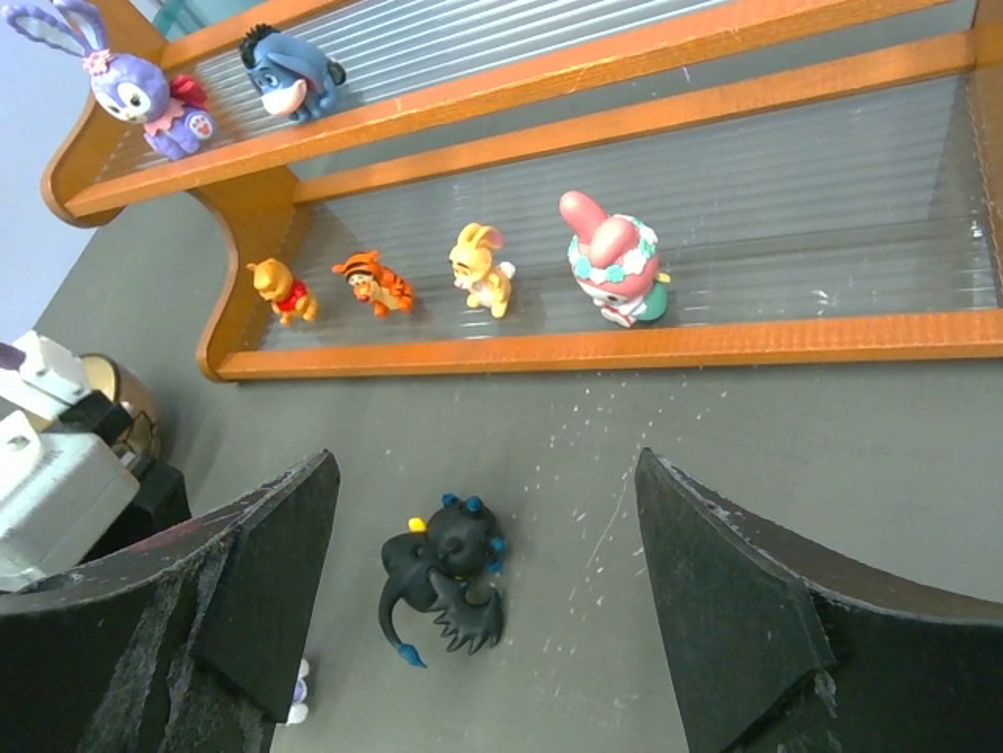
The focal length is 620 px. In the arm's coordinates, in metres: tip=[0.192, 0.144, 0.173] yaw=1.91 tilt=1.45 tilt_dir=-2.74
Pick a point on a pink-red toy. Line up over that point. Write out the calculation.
Pink-red toy: at (615, 250)
Spot straight below the gripper: (646, 603)
Error right in the image ≈ 0.022 m (as if seen from straight overhead; perspective puts the point's pixel left of the landing spot)
Error up in the image ≈ 0.137 m
Image right, in the arm's axes = (cos(yaw), sin(yaw)) = (cos(1.91), sin(1.91)) = (-0.333, 0.943)
Image up, in the arm's axes = (-sin(yaw), cos(yaw)) = (-0.943, -0.333)
Move = error right × image right + error up × image up = 0.022 × (-0.333, 0.943) + 0.137 × (-0.943, -0.333) = (-0.137, -0.025) m
Goal = tip + move = (0.192, 0.144) + (-0.137, -0.025) = (0.055, 0.119) m
Distance to move = √((-0.137)² + (-0.025)²) = 0.139 m
Lined up to begin with (within 0.02 m)? 0.139 ≥ 0.02, so no
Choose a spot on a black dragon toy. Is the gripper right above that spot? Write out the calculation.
Black dragon toy: at (433, 563)
Spot straight below the gripper: (646, 603)
Error right in the image ≈ -0.095 m
Error up in the image ≈ 0.021 m
Image right, in the arm's axes = (cos(yaw), sin(yaw)) = (cos(1.91), sin(1.91)) = (-0.333, 0.943)
Image up, in the arm's axes = (-sin(yaw), cos(yaw)) = (-0.943, -0.333)
Move = error right × image right + error up × image up = -0.095 × (-0.333, 0.943) + 0.021 × (-0.943, -0.333) = (0.012, -0.097) m
Goal = tip + move = (0.192, 0.144) + (0.012, -0.097) = (0.204, 0.047) m
Distance to move = √(0.012² + (-0.097)²) = 0.098 m
Lined up (within 0.02 m)? 0.098 ≥ 0.02, so no
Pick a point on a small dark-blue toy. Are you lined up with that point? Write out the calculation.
Small dark-blue toy: at (298, 79)
Spot straight below the gripper: (646, 603)
Error right in the image ≈ -0.089 m
Error up in the image ≈ 0.197 m
Image right, in the arm's axes = (cos(yaw), sin(yaw)) = (cos(1.91), sin(1.91)) = (-0.333, 0.943)
Image up, in the arm's axes = (-sin(yaw), cos(yaw)) = (-0.943, -0.333)
Move = error right × image right + error up × image up = -0.089 × (-0.333, 0.943) + 0.197 × (-0.943, -0.333) = (-0.156, -0.150) m
Goal = tip + move = (0.192, 0.144) + (-0.156, -0.150) = (0.036, -0.006) m
Distance to move = √((-0.156)² + (-0.150)²) = 0.216 m
Lined up (within 0.02 m)? 0.216 ≥ 0.02, so no
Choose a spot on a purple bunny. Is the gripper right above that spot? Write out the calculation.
Purple bunny: at (130, 87)
Spot straight below the gripper: (646, 603)
Error right in the image ≈ -0.178 m
Error up in the image ≈ 0.218 m
Image right, in the arm's axes = (cos(yaw), sin(yaw)) = (cos(1.91), sin(1.91)) = (-0.333, 0.943)
Image up, in the arm's axes = (-sin(yaw), cos(yaw)) = (-0.943, -0.333)
Move = error right × image right + error up × image up = -0.178 × (-0.333, 0.943) + 0.218 × (-0.943, -0.333) = (-0.146, -0.240) m
Goal = tip + move = (0.192, 0.144) + (-0.146, -0.240) = (0.046, -0.096) m
Distance to move = √((-0.146)² + (-0.240)²) = 0.281 m
Lined up (within 0.02 m)? 0.281 ≥ 0.02, so no
